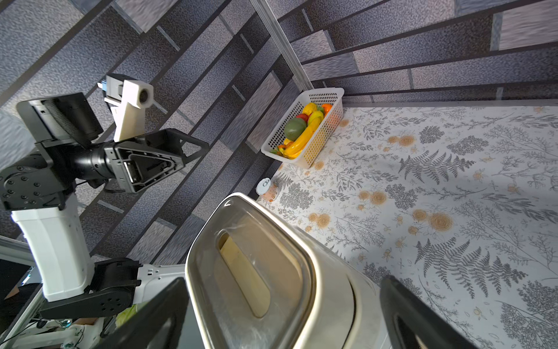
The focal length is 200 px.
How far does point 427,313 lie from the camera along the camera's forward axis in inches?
2.86

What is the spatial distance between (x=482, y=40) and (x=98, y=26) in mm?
950

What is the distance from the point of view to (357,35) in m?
0.622

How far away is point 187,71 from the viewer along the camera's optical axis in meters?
0.644

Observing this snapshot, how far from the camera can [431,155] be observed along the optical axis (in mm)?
524

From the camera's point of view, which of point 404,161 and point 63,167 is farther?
point 404,161

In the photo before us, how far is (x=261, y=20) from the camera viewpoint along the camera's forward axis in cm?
74.9

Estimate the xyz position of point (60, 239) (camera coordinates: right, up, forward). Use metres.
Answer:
(-0.361, -0.096, 0.317)

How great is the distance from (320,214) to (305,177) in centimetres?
17.0

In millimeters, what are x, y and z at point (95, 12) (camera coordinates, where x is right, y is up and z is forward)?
(-471, 384, 493)

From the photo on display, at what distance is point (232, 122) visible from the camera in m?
0.775

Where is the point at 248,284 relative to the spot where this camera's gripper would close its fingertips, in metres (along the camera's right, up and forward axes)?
(-0.031, -0.043, 0.085)

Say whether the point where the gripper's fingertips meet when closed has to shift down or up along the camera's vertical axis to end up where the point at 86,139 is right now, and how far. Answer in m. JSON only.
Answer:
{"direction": "up", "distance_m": 0.101}

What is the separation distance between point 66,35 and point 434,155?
3.173 feet

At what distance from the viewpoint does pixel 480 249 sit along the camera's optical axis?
1.237 feet

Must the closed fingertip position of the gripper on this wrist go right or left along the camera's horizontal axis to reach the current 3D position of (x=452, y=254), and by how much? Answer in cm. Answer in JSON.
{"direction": "right", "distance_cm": 34.7}

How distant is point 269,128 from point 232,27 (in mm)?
370

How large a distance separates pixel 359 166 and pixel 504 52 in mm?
402

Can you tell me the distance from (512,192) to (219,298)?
1.868ft

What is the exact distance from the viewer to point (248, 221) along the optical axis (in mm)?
220

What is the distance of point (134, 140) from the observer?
0.279m

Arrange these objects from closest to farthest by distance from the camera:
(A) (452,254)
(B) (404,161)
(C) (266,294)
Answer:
(C) (266,294) → (A) (452,254) → (B) (404,161)

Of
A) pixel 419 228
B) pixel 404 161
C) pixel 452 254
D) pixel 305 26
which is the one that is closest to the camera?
pixel 452 254

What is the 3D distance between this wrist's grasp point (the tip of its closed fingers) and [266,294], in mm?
86

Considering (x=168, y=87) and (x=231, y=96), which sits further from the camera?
(x=231, y=96)

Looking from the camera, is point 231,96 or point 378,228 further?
point 231,96

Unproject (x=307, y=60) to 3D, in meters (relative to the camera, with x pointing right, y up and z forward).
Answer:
(0.107, 0.455, 0.826)
